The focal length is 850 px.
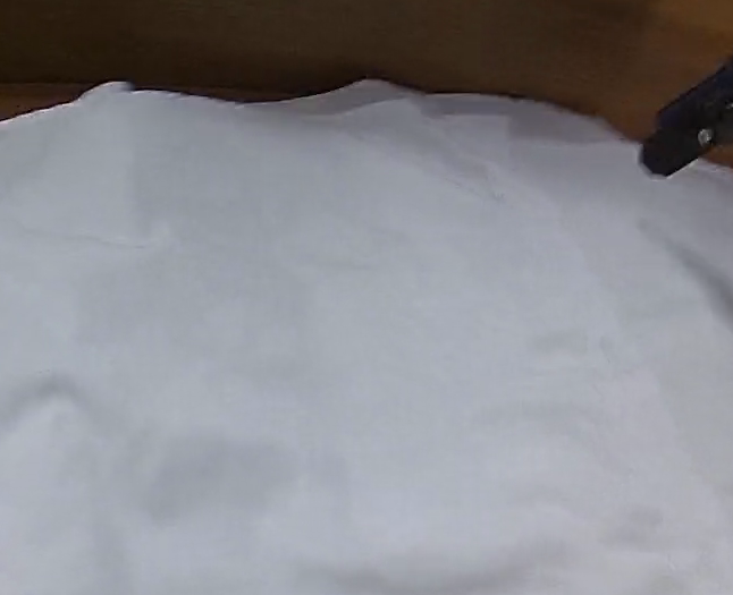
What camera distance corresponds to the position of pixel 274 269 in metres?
0.303

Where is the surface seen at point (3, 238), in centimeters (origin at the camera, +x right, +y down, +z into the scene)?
(-12.4, -2.3, 27.3)

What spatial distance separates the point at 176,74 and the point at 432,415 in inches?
7.97

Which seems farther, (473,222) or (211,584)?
(473,222)

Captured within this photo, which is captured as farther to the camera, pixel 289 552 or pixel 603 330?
pixel 603 330

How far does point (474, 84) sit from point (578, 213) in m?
0.079

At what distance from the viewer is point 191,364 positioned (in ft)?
0.859

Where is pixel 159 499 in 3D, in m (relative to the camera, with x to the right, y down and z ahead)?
(-0.057, 0.056, 0.224)

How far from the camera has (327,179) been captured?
351mm

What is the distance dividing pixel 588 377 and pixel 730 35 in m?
0.218

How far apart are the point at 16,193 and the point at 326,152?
0.135 metres

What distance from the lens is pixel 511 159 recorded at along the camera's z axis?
407 mm

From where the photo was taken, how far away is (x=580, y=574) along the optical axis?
0.830 ft

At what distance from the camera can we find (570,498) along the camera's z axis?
0.276 m

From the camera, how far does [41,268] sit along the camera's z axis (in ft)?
0.881

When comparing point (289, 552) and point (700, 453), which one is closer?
point (289, 552)

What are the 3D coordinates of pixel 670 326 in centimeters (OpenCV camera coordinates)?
(13.7, 1.0, 36.4)

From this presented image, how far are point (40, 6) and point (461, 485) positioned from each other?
0.267 m

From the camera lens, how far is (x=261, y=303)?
0.291 meters

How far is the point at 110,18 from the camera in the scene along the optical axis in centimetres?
35.2

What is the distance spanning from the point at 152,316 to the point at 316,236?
0.080 meters
